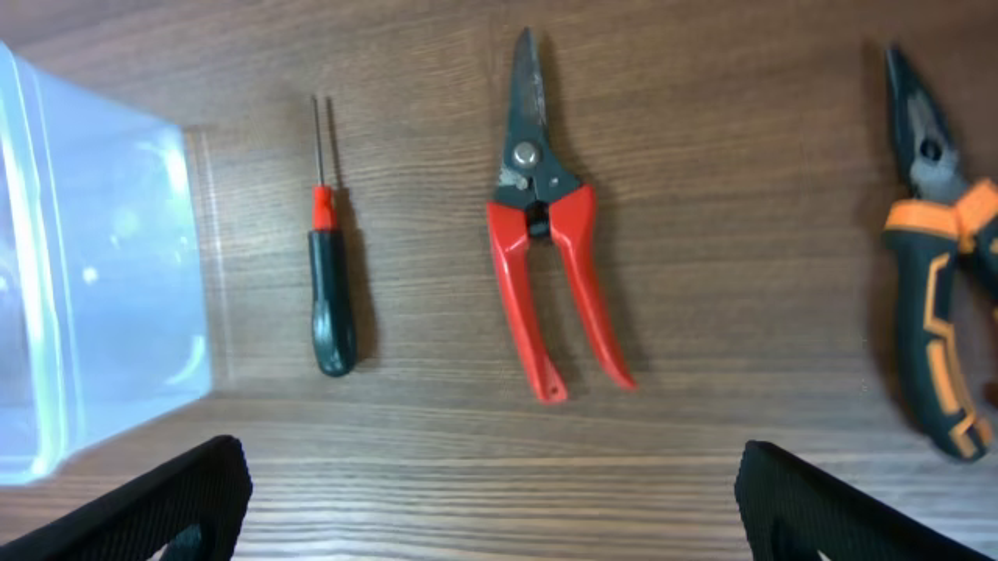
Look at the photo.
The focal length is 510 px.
### Would pulling the pliers @ 541,204 toward the black-handled screwdriver @ 334,334 mean dragging it to the right in the image?
a. no
b. yes
a

### Sweeping the gripper from the image's right edge toward its left edge, which object does it meet first, the black-handled screwdriver @ 334,334 or the pliers @ 541,204?
a. the black-handled screwdriver
b. the pliers
b

